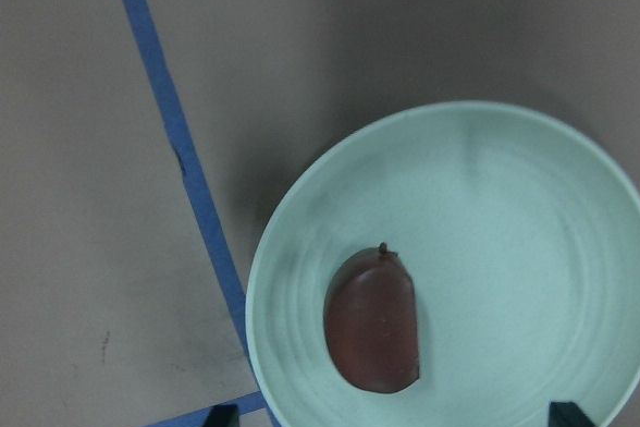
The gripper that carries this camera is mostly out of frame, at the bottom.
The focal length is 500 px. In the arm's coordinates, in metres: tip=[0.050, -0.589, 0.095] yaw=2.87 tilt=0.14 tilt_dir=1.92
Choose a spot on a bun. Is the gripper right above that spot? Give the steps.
Bun: pixel (376, 322)
Going straight down, the gripper lands at: (369, 341)
Error right in the picture ≈ 0.003 m
Error up in the picture ≈ 0.008 m
Picture right, in the arm's axes = (cos(yaw), sin(yaw)) = (cos(2.87), sin(2.87)) = (-0.963, 0.268)
Picture up, in the arm's axes = (-sin(yaw), cos(yaw)) = (-0.268, -0.963)
Move = error right × picture right + error up × picture up = 0.003 × (-0.963, 0.268) + 0.008 × (-0.268, -0.963) = (-0.005, -0.007) m
Goal = tip + move = (0.050, -0.589) + (-0.005, -0.007) = (0.045, -0.596) m
Length of the move = √((-0.005)² + (-0.007)²) = 0.009 m
Lined up (within 0.02 m)? 0.009 < 0.02, so yes
